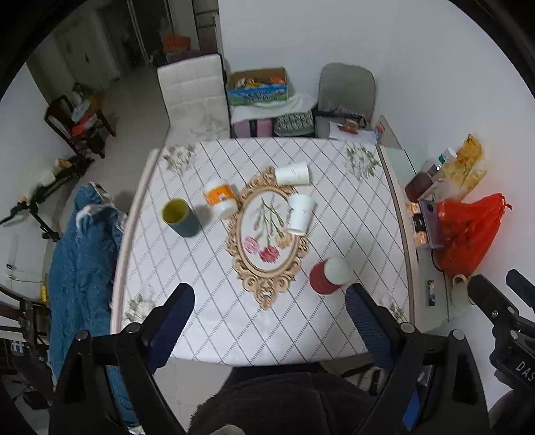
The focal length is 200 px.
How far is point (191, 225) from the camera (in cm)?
48.0
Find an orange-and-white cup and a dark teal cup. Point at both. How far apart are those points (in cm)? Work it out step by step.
Orange-and-white cup: pixel (220, 197), depth ≈ 49.1 cm
Dark teal cup: pixel (177, 213), depth ≈ 46.7 cm
Gap across the image ≈ 11.2 cm
Depth gap = 49.1 − 46.7 = 2.4 cm
Straight-line distance = √(gap across the image² + depth gap²) = √(11.2² + 2.4²) = 11.5 cm
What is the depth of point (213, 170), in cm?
60.9
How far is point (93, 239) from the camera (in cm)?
71.8
